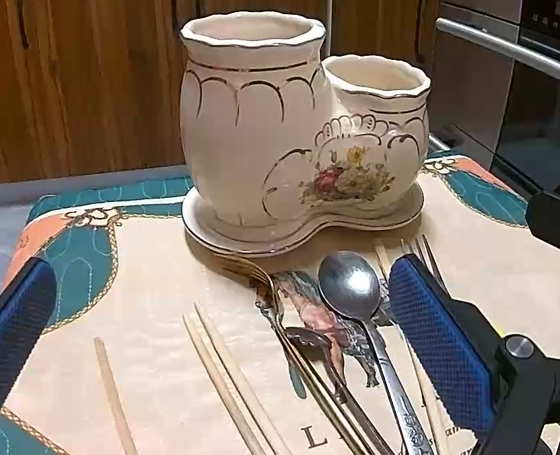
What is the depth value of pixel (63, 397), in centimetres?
The camera is 18.5 centimetres from pixel (63, 397).
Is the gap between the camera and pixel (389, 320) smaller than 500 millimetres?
Yes.
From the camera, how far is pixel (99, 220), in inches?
Approximately 11.8 inches.
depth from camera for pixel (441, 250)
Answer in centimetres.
29.9 centimetres from the camera.
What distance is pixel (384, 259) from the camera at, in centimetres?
Maybe 29.0 centimetres.
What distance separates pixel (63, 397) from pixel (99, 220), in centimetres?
15.4 centimetres
